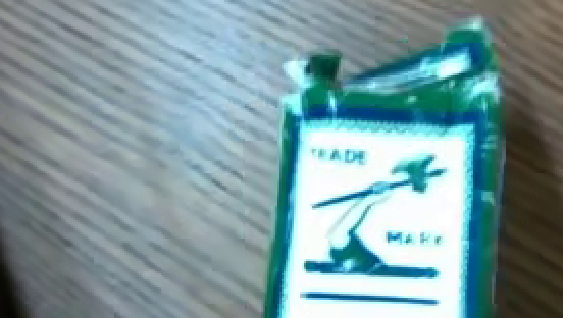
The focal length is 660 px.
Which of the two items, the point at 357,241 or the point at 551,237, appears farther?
the point at 551,237

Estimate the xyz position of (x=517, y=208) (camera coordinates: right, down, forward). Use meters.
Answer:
(0.038, 0.008, 0.103)

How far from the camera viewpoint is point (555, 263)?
0.100 m

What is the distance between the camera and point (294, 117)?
0.084 metres

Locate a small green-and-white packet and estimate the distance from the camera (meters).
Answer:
(380, 300), 0.077 meters

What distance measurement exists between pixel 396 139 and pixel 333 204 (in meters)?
0.011

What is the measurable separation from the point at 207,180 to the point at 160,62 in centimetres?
2.6

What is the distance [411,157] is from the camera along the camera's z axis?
8.0cm

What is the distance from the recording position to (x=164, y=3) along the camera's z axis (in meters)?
0.133

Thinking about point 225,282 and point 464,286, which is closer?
point 464,286

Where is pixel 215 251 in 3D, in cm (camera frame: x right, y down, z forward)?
(-1.1, 1.6, 11.7)

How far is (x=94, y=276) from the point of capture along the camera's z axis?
12.3 cm

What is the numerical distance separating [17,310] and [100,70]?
4.7 cm

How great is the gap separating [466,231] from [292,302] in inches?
0.87

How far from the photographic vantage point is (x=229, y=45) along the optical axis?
126mm

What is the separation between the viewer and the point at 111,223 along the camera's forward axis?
12.4 cm

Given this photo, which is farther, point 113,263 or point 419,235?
point 113,263

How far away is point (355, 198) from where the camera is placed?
8.0 cm
